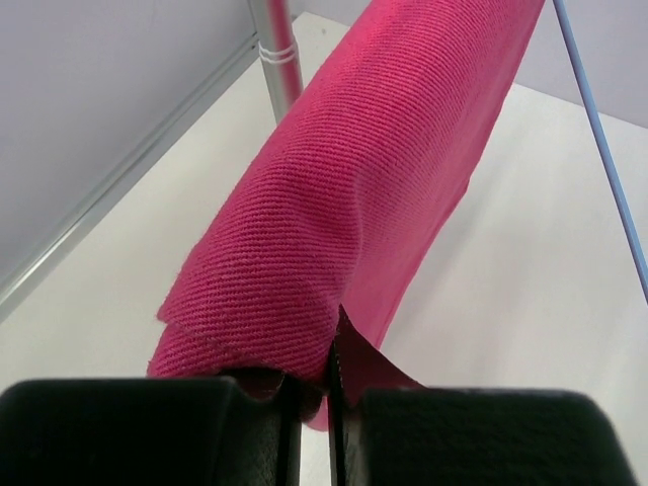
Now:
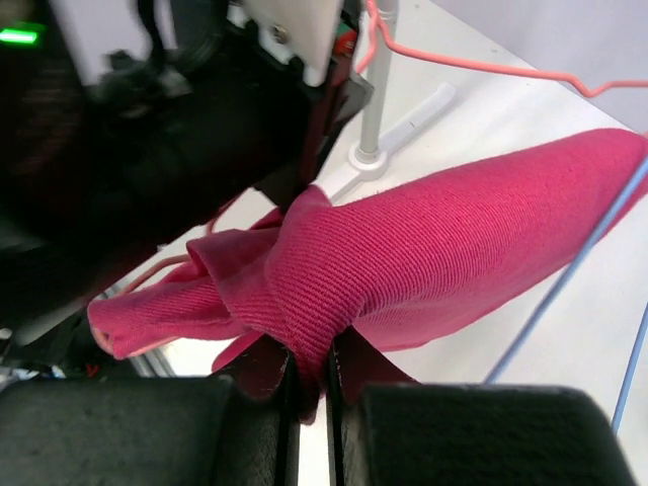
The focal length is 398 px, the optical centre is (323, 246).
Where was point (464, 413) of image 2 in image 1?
on the gripper
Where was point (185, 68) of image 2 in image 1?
out of view
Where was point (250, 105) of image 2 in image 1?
out of view
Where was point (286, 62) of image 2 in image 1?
out of view
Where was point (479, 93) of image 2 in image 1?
hidden
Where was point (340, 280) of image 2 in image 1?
moved
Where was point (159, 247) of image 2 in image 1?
moved
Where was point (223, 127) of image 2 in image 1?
out of view
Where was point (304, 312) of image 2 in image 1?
moved
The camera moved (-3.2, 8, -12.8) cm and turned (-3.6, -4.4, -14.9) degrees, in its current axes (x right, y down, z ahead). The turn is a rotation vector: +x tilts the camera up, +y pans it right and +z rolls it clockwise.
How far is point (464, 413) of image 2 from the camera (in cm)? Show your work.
Same point in image 1: it moves with the camera, so can't triangulate
Depth by eye ≈ 3.2 cm
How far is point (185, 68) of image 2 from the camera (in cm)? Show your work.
Same point in image 1: out of view, so can't triangulate
Depth by eye ≈ 12.3 cm
